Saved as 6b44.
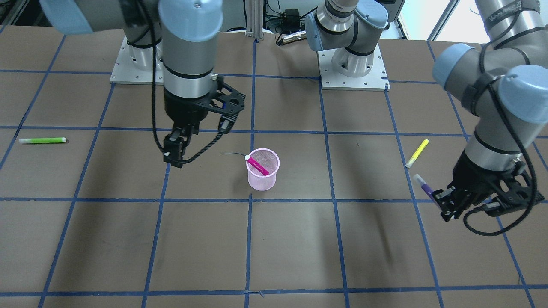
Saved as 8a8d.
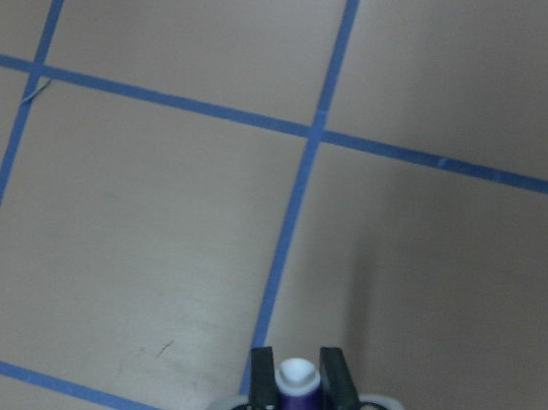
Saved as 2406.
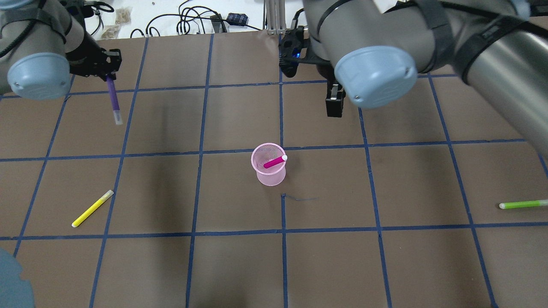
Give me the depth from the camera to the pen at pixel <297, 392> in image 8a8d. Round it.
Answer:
Roughly 5 inches
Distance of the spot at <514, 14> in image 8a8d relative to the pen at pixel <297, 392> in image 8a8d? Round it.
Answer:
Roughly 14 inches
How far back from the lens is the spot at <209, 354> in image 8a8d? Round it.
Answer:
Roughly 14 inches
